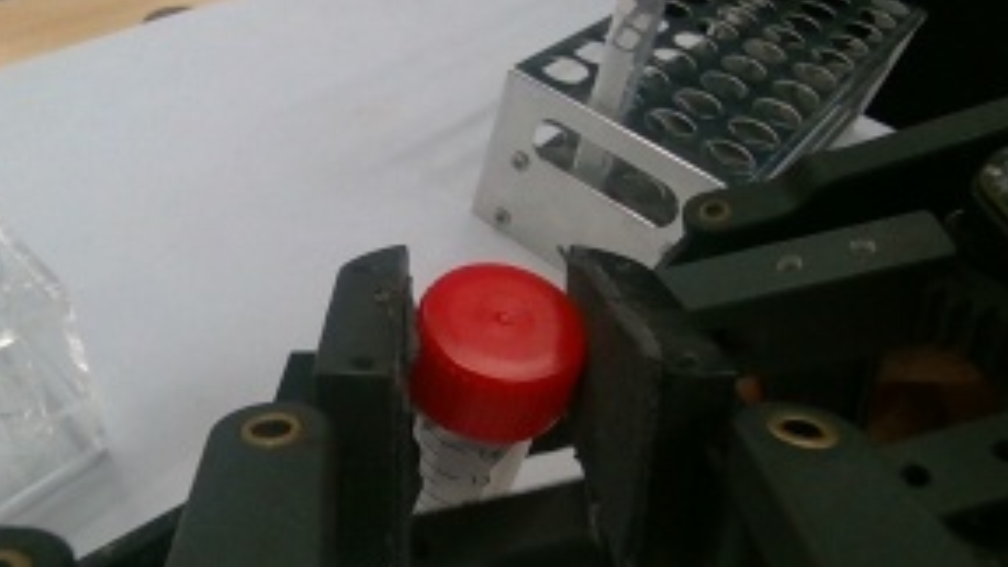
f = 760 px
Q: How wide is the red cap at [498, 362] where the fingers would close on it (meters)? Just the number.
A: 0.020
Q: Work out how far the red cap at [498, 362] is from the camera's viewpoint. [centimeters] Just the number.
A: 9.0
